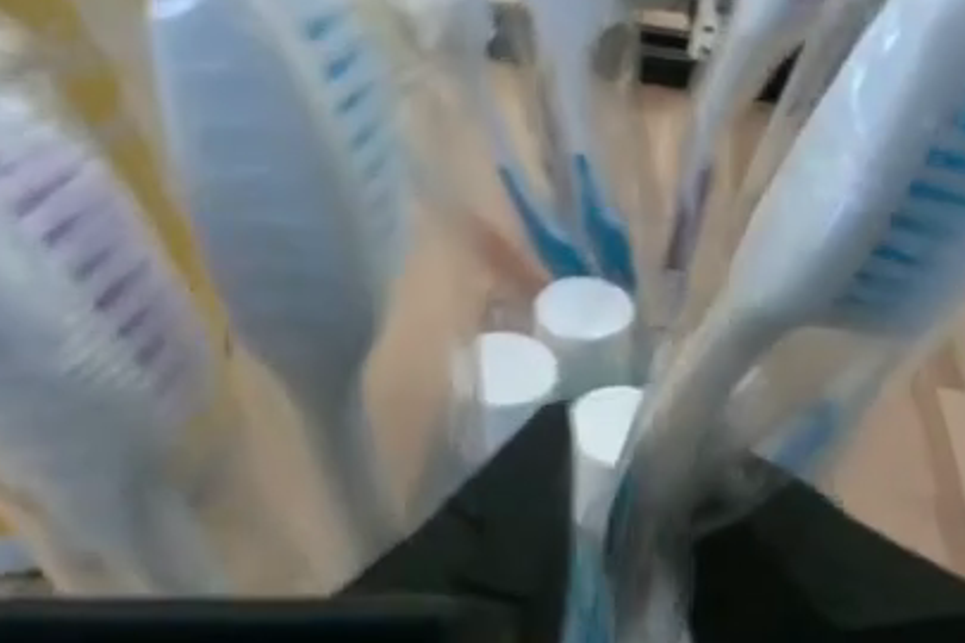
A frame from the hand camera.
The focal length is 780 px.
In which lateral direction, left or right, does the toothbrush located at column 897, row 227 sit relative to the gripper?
right

